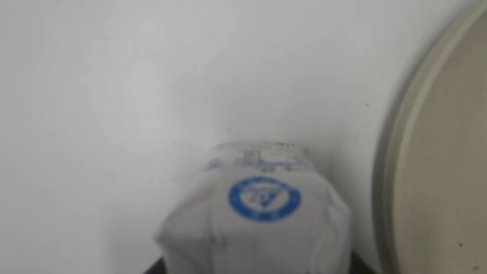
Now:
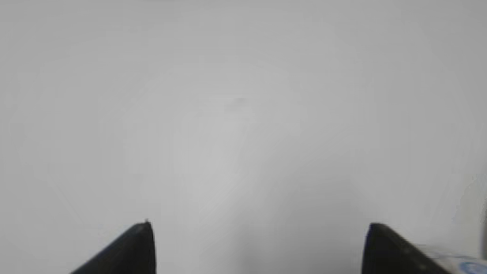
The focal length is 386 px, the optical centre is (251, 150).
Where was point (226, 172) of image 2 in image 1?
out of view
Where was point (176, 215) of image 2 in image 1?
out of view
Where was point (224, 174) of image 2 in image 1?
out of view
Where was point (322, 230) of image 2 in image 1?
[92, 95]
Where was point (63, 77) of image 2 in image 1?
out of view
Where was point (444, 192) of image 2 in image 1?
[314, 35]
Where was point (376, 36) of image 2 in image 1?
out of view
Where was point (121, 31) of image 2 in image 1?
out of view
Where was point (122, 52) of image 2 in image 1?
out of view
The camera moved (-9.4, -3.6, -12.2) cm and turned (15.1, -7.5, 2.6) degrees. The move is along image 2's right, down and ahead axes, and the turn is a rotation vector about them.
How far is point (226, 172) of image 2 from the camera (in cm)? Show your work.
Same point in image 1: out of view, so can't triangulate
Estimated depth ~ 29.6 cm
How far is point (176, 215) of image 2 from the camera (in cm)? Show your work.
Same point in image 1: out of view, so can't triangulate
Estimated depth ~ 29.4 cm
